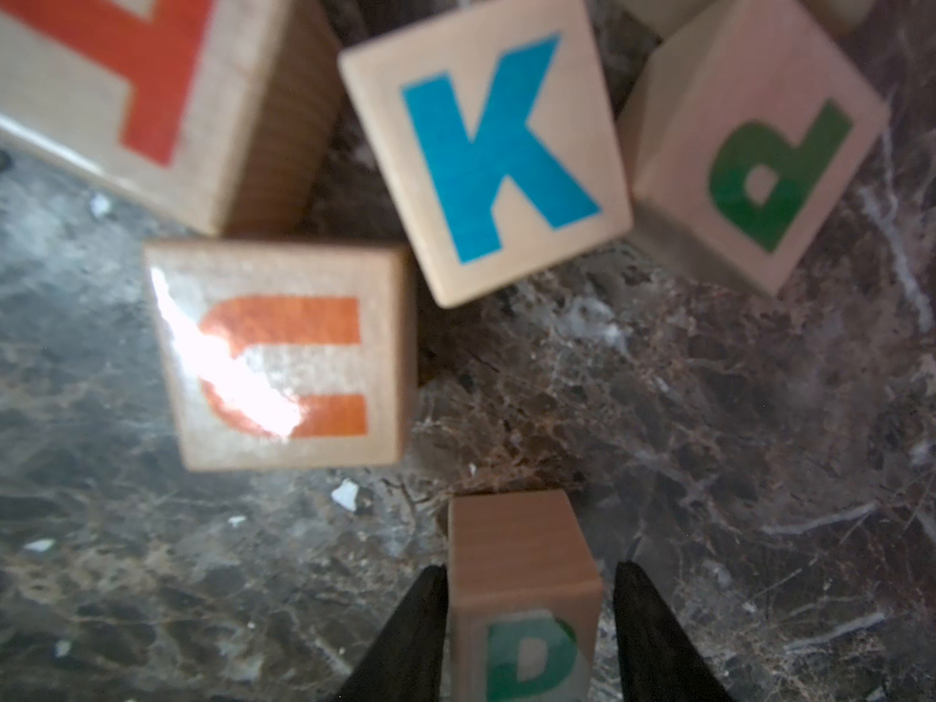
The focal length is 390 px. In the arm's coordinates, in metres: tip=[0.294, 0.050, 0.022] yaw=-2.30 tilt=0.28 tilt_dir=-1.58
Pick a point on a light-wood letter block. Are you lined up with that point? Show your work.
Light-wood letter block: pixel (477, 91)
Spot straight below the gripper: (527, 584)
Error right in the image ≈ -0.011 m
Error up in the image ≈ 0.091 m
Image right, in the arm's axes = (cos(yaw), sin(yaw)) = (cos(-2.30), sin(-2.30)) = (-0.666, -0.746)
Image up, in the arm's axes = (-sin(yaw), cos(yaw)) = (0.746, -0.666)
Move = error right × image right + error up × image up = -0.011 × (-0.666, -0.746) + 0.091 × (0.746, -0.666) = (0.075, -0.052) m
Goal = tip + move = (0.294, 0.050) + (0.075, -0.052) = (0.369, -0.002) m
Distance to move = √(0.075² + (-0.052)²) = 0.091 m
Lined up (within 0.02 m)? 0.091 ≥ 0.02, so no
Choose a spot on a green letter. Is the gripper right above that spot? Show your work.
Green letter: pixel (754, 147)
Spot straight below the gripper: (527, 584)
Error right in the image ≈ 0.028 m
Error up in the image ≈ 0.086 m
Image right, in the arm's axes = (cos(yaw), sin(yaw)) = (cos(-2.30), sin(-2.30)) = (-0.666, -0.746)
Image up, in the arm's axes = (-sin(yaw), cos(yaw)) = (0.746, -0.666)
Move = error right × image right + error up × image up = 0.028 × (-0.666, -0.746) + 0.086 × (0.746, -0.666) = (0.046, -0.078) m
Goal = tip + move = (0.294, 0.050) + (0.046, -0.078) = (0.340, -0.028) m
Distance to move = √(0.046² + (-0.078)²) = 0.091 m
Lined up (within 0.02 m)? 0.091 ≥ 0.02, so no
